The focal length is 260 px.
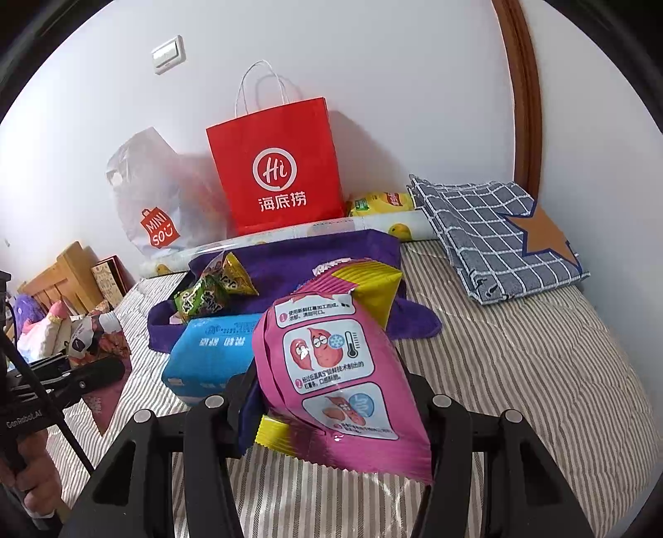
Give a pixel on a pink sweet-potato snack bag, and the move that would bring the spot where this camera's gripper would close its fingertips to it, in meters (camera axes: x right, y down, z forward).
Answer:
(332, 373), offset (0.000, -0.010, -0.054)

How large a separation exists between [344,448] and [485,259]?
322 mm

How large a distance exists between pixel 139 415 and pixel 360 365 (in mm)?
78

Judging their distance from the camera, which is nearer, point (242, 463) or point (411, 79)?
point (242, 463)

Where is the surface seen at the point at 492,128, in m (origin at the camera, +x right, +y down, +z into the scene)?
(0.385, -0.371, 0.416)

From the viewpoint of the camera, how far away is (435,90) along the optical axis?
1.265 ft

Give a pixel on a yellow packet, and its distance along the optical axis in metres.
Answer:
(381, 203), 0.493 metres

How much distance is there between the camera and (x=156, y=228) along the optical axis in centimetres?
45.5

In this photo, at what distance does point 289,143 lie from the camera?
390 mm

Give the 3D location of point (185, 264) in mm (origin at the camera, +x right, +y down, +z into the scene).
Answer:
(-298, -46, 472)

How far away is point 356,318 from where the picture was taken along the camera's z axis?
0.087 metres

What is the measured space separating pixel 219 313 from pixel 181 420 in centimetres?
28.5

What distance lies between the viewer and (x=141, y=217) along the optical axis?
1.424 ft

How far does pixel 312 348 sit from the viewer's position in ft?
0.262

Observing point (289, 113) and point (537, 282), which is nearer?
point (537, 282)

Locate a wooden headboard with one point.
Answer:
(62, 277)

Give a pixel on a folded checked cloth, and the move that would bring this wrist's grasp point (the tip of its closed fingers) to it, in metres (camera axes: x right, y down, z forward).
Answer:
[497,236], offset (0.280, -0.120, 0.219)

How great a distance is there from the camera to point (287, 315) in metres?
0.089

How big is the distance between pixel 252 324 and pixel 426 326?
18.3 centimetres

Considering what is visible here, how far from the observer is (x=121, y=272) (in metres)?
0.706
